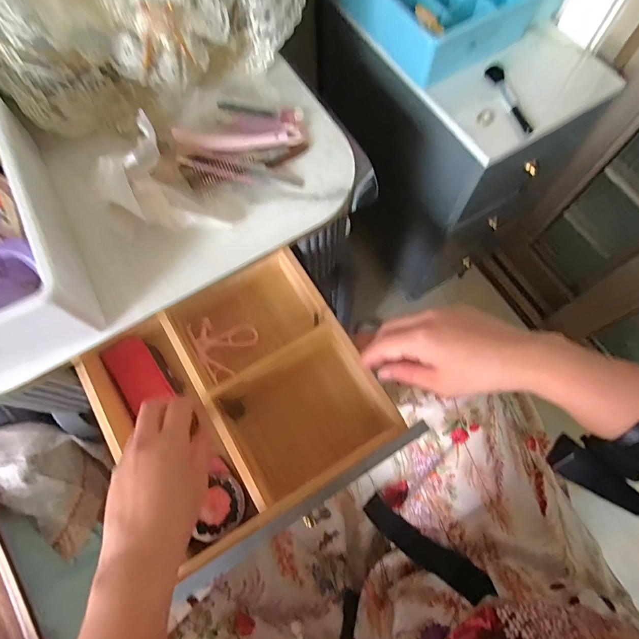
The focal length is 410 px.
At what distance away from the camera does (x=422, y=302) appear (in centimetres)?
110.0

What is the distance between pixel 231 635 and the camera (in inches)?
17.67

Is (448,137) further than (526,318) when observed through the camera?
No

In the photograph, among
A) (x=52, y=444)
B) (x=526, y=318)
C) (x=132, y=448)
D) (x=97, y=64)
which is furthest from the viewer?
(x=526, y=318)

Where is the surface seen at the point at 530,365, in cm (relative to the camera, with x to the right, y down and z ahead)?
(15.8, 3.5, 30.0)

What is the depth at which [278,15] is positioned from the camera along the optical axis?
1.488 feet

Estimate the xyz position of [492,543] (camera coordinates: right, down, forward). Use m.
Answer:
(0.194, 0.251, 0.449)

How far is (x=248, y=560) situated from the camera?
1.673ft

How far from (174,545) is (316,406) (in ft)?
0.775

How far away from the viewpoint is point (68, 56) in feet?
1.295

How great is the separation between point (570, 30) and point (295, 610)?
0.916 meters

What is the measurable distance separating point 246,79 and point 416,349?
1.354ft

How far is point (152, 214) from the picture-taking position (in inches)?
16.02

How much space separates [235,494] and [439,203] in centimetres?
54.4

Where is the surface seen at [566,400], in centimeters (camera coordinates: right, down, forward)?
(18.3, 6.0, 29.6)

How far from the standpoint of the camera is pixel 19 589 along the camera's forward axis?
47.9cm

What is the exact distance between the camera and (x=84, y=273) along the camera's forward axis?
1.310ft

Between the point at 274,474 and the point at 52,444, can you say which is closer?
the point at 274,474

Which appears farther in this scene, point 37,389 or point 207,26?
point 37,389

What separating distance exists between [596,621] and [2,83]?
2.274ft

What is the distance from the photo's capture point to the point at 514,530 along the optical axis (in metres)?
0.448

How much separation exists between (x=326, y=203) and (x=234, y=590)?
0.464m

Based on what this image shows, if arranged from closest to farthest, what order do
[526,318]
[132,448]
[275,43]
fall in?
[132,448] → [275,43] → [526,318]
